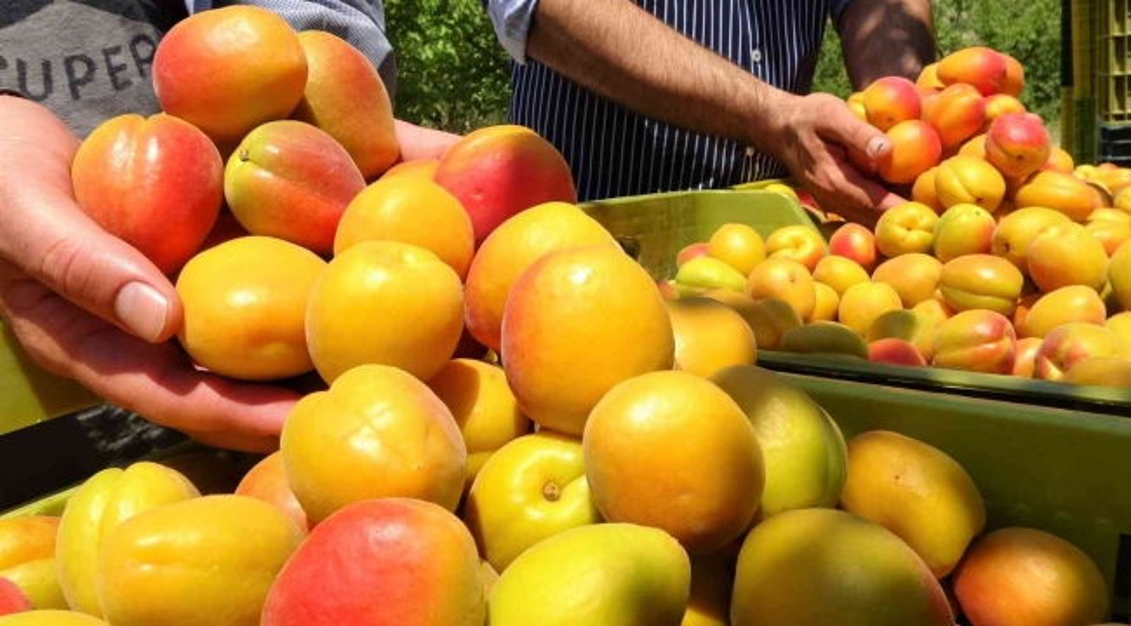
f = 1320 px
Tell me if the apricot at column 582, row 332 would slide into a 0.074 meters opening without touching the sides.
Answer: Yes.
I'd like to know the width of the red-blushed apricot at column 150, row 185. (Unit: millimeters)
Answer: 49 millimeters or so.
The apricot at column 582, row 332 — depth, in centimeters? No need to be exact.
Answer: About 36 centimeters.
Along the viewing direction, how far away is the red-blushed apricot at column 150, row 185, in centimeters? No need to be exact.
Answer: It's about 42 centimeters away.
